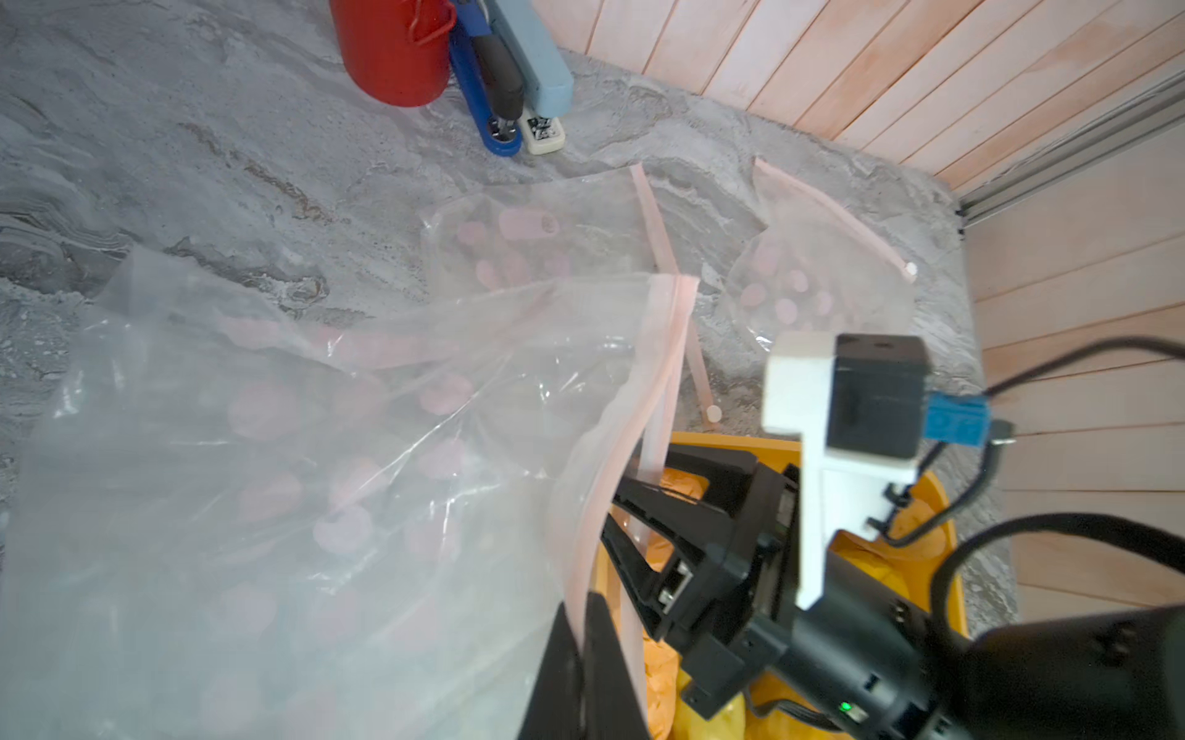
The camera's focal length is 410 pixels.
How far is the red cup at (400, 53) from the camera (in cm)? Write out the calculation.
Physical size ≈ 8.2 cm
Opposite edges: (342, 53), (447, 53)
Size in pixels = 447 - 342 = 105 px
Depth = focal length * physical size / size in pixels = 410 * 8.2 / 105 = 32.0 cm
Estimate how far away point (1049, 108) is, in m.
0.483
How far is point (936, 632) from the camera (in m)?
0.173
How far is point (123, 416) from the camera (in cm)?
27.3
